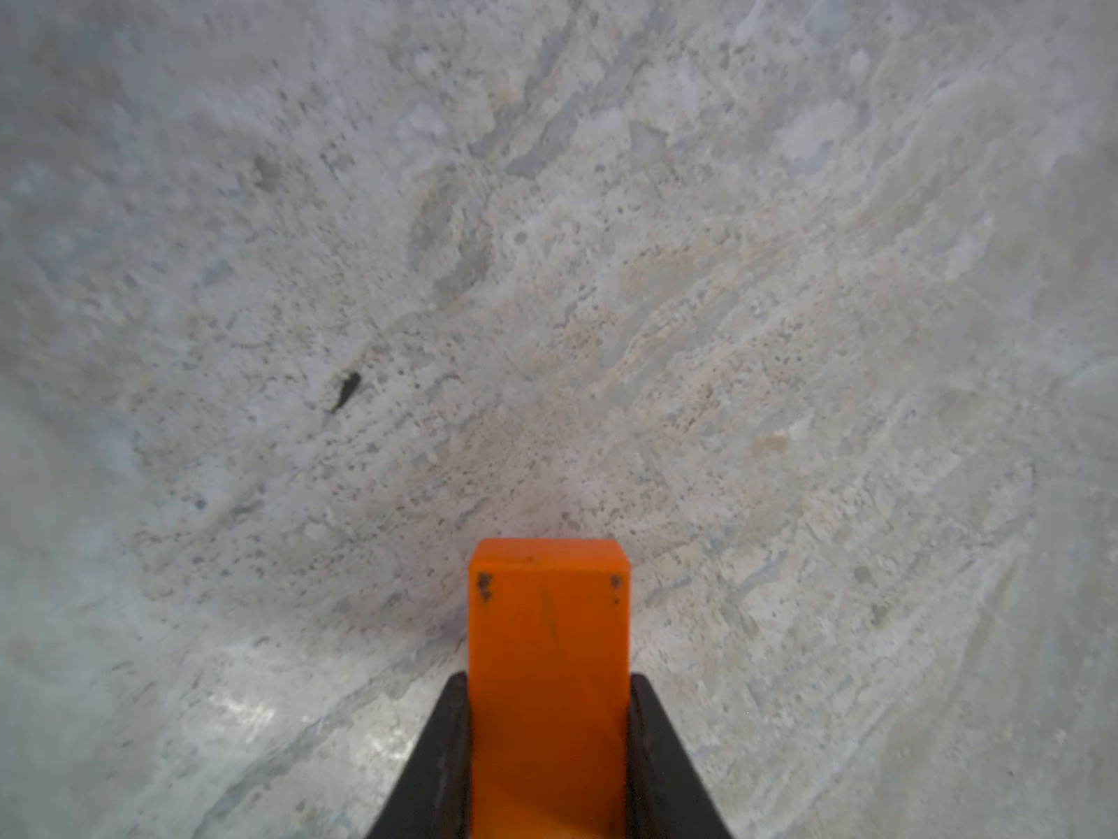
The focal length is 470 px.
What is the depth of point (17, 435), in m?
0.09
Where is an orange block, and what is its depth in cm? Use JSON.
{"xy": [547, 679], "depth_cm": 8.2}
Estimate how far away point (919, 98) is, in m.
0.12
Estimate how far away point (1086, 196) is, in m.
0.14
